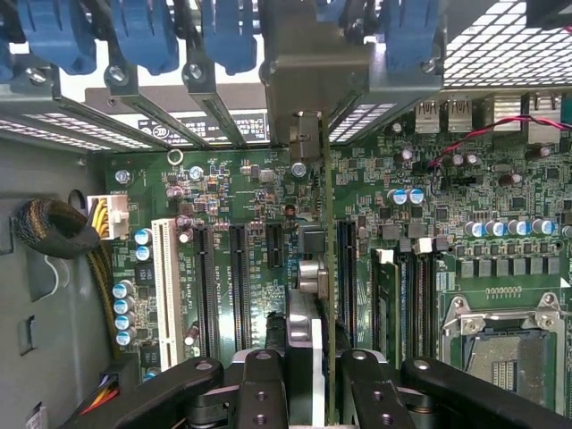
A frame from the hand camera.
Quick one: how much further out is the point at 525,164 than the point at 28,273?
5.8 cm
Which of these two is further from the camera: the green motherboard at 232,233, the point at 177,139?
The green motherboard at 232,233
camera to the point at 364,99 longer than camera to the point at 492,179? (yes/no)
No
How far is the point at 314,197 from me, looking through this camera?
20.3 cm
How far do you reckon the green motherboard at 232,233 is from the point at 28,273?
9.6 cm
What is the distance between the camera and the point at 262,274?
20.5 cm
